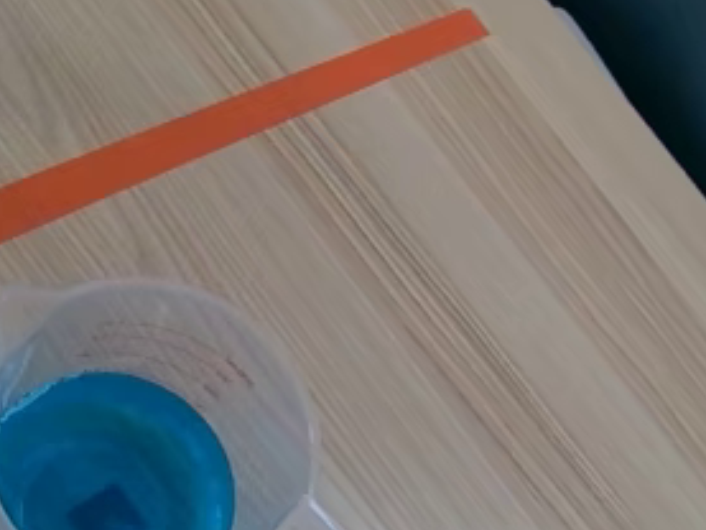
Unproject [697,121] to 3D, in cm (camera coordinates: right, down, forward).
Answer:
(21.8, -9.1, 61.9)

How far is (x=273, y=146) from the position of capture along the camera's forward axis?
0.453 metres

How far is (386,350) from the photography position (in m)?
0.428

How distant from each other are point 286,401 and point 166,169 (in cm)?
15.5

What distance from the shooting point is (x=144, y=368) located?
12.83 inches

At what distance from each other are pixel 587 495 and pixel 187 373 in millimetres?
207

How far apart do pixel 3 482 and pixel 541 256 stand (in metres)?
0.281

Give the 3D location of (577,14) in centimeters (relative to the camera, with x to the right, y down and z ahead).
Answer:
(14.7, -16.4, 65.1)

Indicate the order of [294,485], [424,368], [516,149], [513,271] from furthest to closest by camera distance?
[516,149], [513,271], [424,368], [294,485]

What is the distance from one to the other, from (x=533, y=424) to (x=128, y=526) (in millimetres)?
192

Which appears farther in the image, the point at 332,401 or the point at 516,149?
the point at 516,149

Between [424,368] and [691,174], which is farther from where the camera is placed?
[691,174]

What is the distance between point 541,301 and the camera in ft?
1.584

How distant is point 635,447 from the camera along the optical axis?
0.466 metres

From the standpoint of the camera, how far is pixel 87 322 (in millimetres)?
299

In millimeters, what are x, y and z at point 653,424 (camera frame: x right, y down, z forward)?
(148, 79, 479)

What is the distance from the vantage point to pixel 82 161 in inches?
15.94

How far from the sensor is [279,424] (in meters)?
0.305

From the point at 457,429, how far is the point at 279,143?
15.0 cm

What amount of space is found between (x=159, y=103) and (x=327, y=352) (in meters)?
0.129

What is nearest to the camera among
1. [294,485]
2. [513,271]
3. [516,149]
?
[294,485]

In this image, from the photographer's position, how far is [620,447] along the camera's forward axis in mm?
462

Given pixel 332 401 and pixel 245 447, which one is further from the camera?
pixel 332 401
